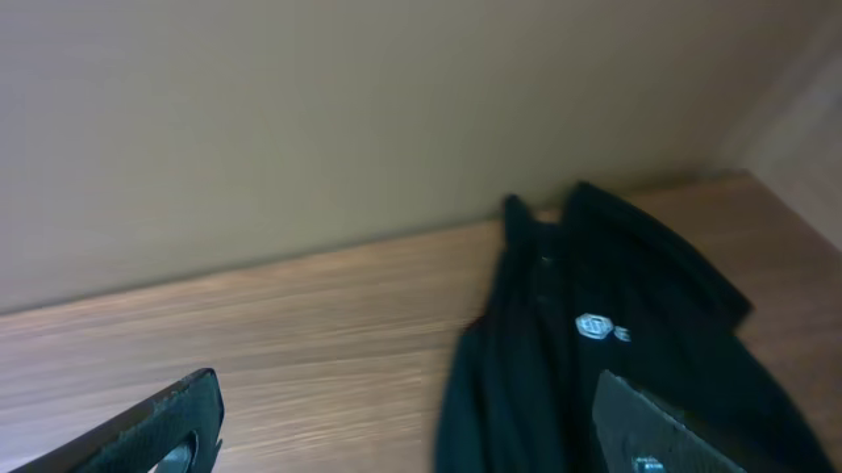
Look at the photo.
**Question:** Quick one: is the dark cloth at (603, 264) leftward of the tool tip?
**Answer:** no

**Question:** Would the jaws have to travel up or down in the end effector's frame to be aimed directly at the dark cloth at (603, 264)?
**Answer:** down

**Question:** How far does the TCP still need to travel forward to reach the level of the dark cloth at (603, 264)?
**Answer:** 266 mm

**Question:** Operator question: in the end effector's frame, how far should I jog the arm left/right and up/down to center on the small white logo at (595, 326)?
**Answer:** 144 mm right; 140 mm down

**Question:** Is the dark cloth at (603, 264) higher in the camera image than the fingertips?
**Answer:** yes

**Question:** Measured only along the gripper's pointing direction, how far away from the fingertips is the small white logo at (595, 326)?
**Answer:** 213 mm

